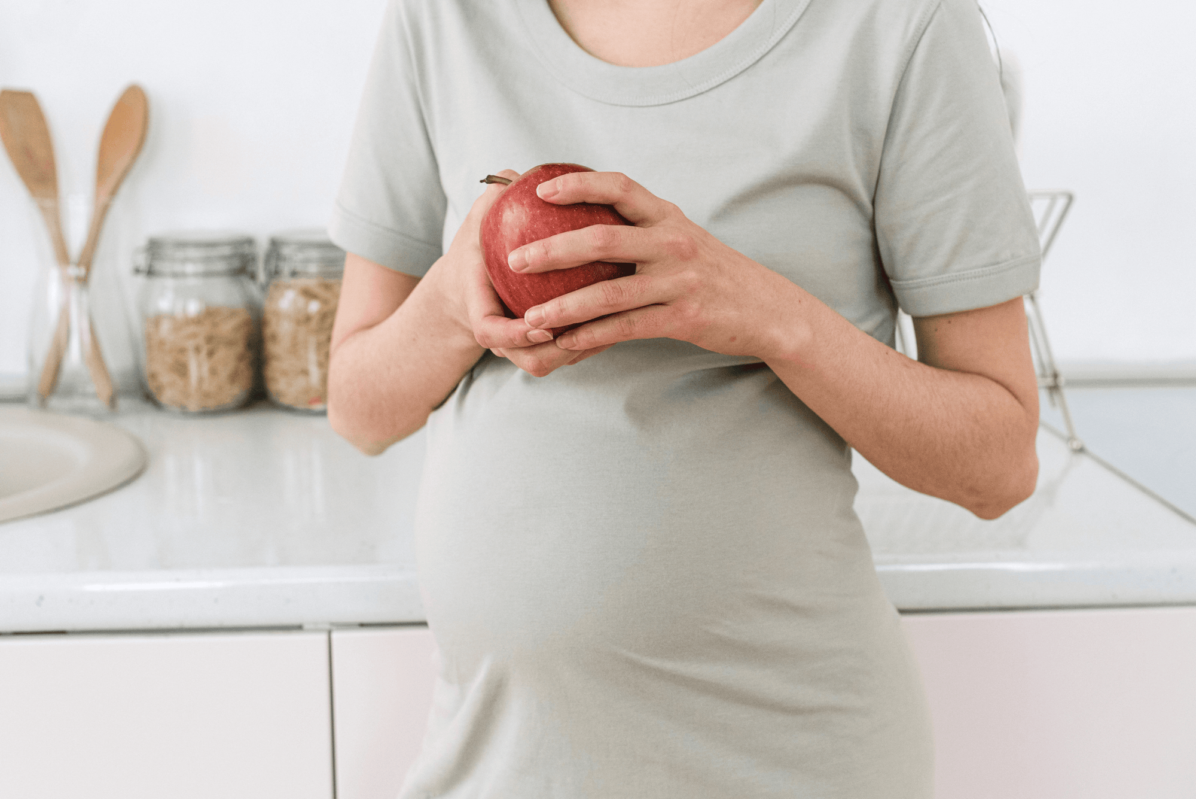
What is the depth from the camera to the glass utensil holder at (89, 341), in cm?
119.2
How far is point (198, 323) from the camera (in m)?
1.176
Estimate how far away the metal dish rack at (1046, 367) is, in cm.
117.8
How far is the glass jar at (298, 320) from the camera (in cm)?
117.2
